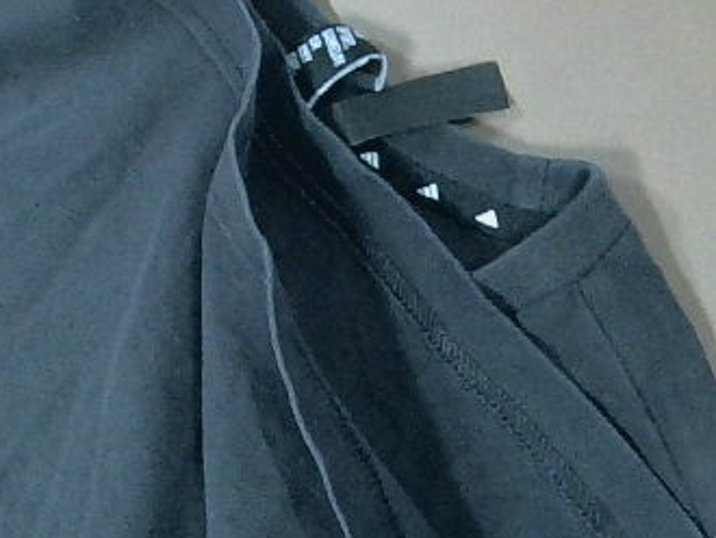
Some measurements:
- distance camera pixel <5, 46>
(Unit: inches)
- Pixel <5, 46> has a depth from the camera of 13.7 inches.
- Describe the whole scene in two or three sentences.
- A dark blue-grey garment lies loosely folded on a plain beige surface, filling most of the view. Near the top, its opening shows a black inner band with small white triangular marks, along with a black strip of fabric and a black loop with white markings.
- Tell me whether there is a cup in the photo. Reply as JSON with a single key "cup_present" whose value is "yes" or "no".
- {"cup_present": "no"}
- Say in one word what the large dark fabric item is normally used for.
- Wearing
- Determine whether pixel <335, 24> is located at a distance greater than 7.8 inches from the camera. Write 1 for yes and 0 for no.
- 1
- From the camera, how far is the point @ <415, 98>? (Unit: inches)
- Seen from the camera, the point @ <415, 98> lies at a depth of 11.3 inches.
